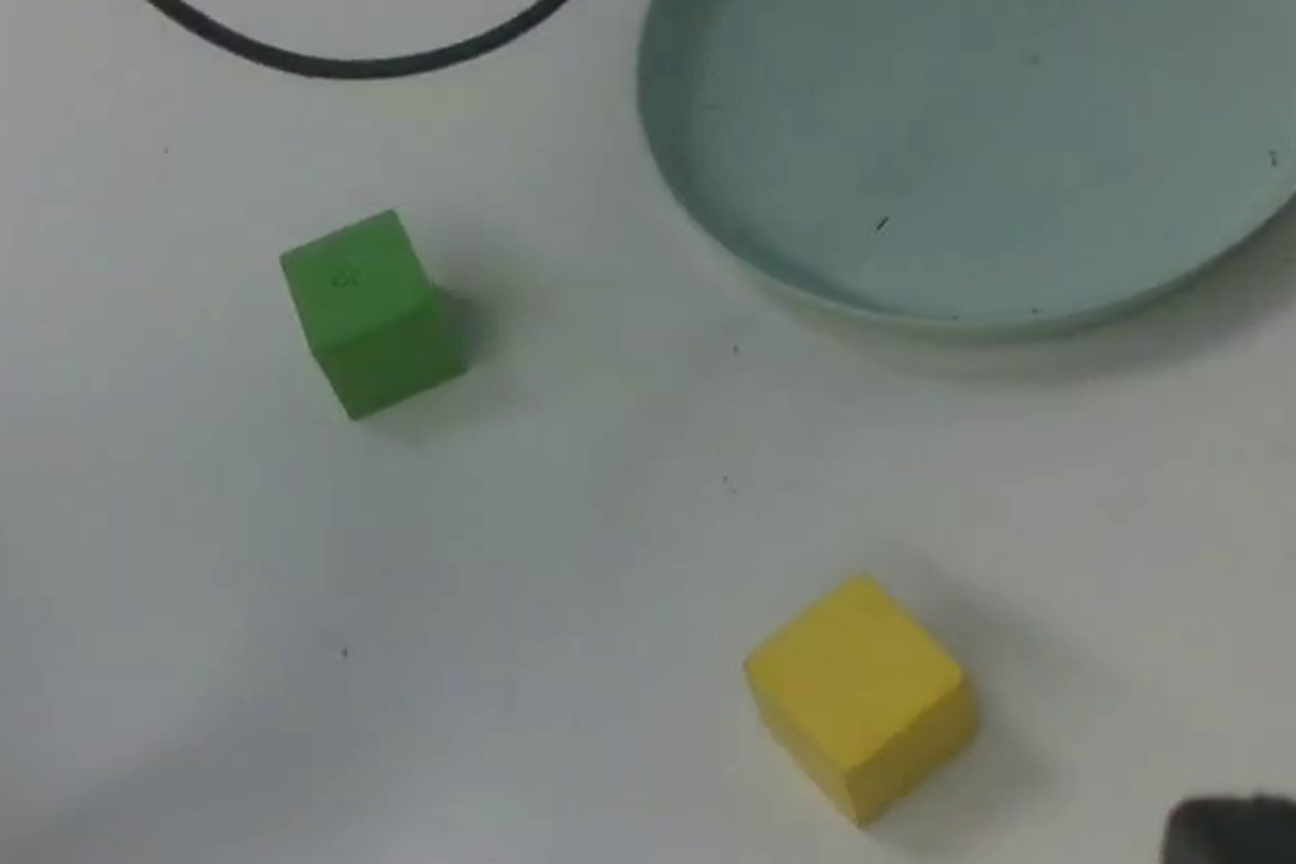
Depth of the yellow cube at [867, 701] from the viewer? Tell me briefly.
The yellow cube at [867, 701] sits about 41.2 cm away.

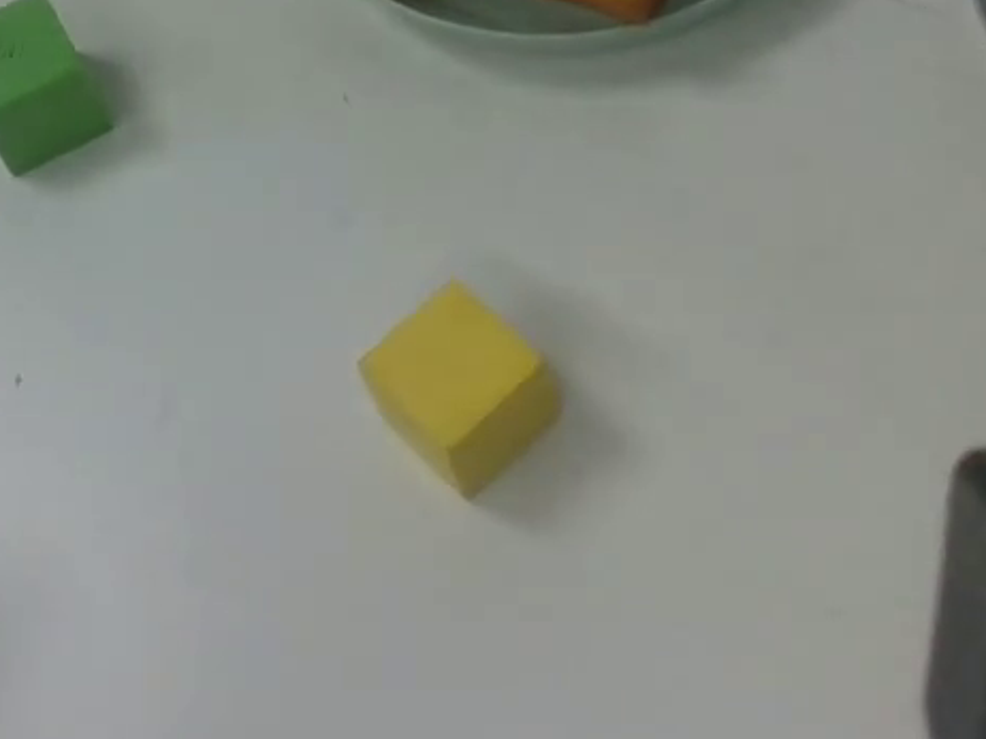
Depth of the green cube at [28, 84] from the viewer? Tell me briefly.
The green cube at [28, 84] sits about 57.3 cm away.

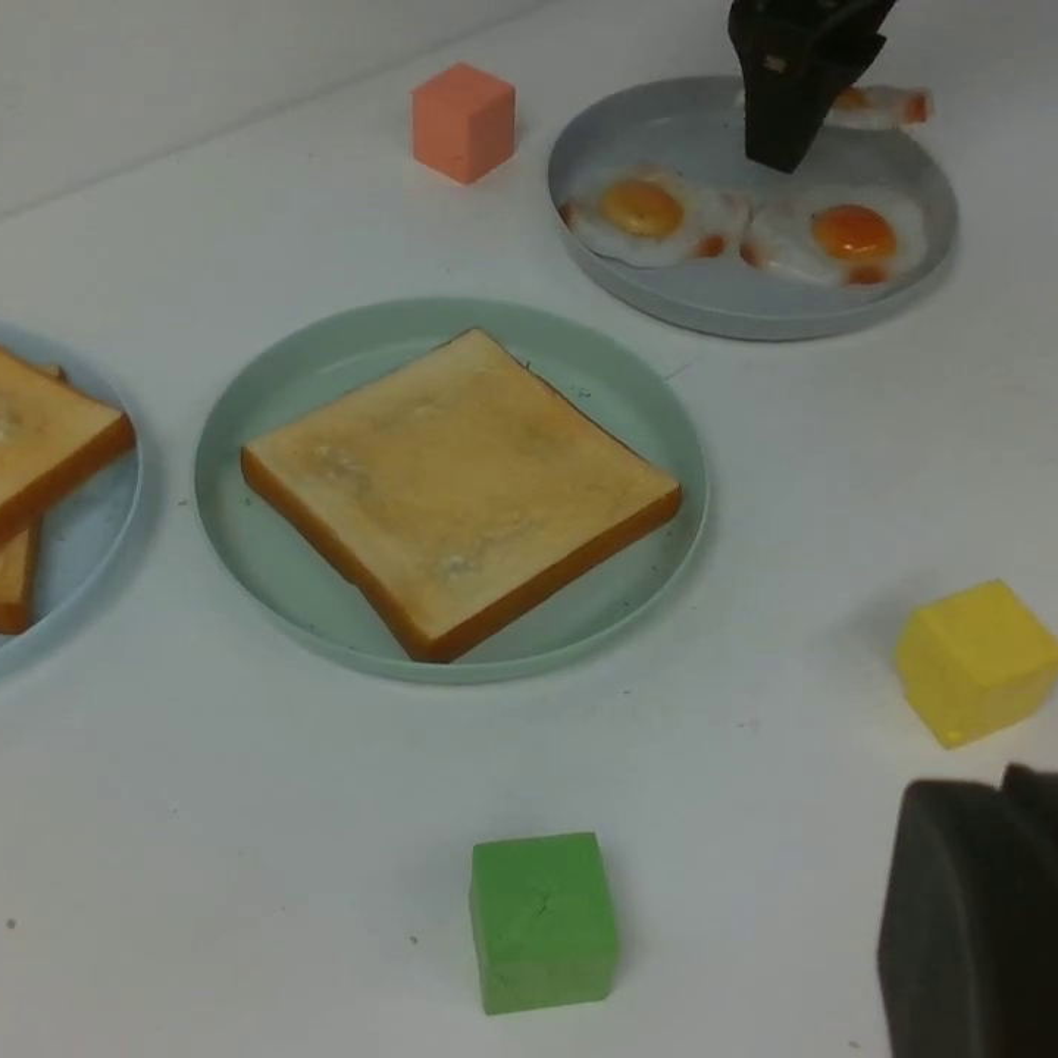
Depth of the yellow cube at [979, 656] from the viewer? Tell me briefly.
The yellow cube at [979, 656] sits about 41.0 cm away.

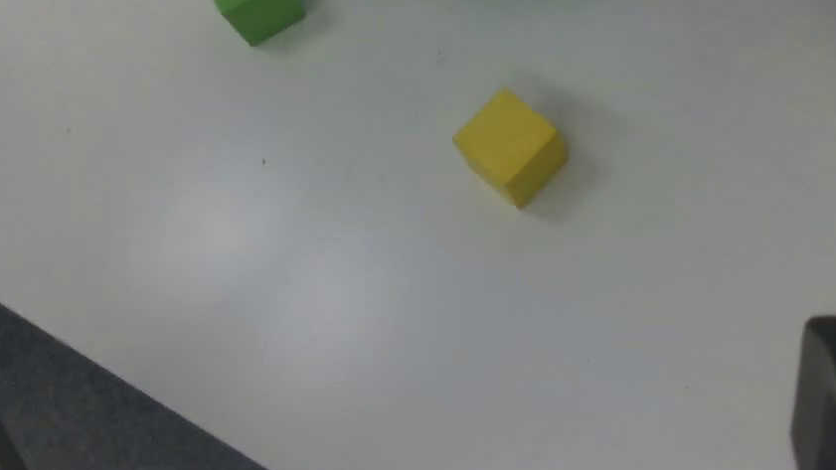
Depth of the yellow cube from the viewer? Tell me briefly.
The yellow cube sits about 40.1 cm away.

